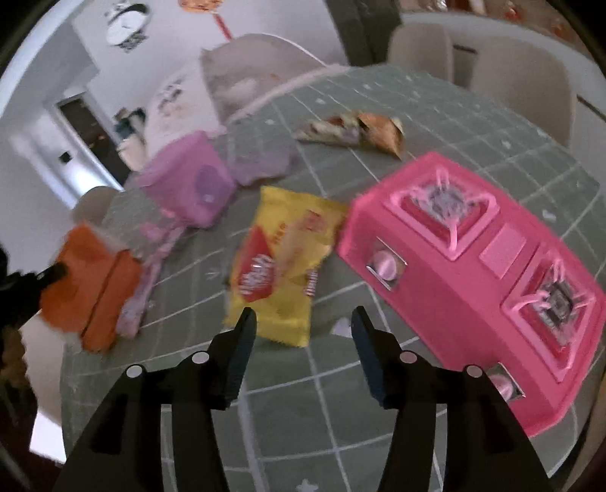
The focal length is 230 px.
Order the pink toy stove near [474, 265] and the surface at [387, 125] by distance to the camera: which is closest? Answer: pink toy stove near [474, 265]
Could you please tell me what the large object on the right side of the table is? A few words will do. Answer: A pink toy stove
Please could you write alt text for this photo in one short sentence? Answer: Black gripper fingers reach over a table with a checked cover, holding assorted colourful items.
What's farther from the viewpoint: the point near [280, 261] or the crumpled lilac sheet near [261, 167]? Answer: crumpled lilac sheet
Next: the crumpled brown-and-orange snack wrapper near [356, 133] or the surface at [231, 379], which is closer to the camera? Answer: surface at [231, 379]
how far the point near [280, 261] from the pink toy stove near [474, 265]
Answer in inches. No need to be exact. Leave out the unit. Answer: 5
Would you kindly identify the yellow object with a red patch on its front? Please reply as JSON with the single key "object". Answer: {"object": "snack packet"}
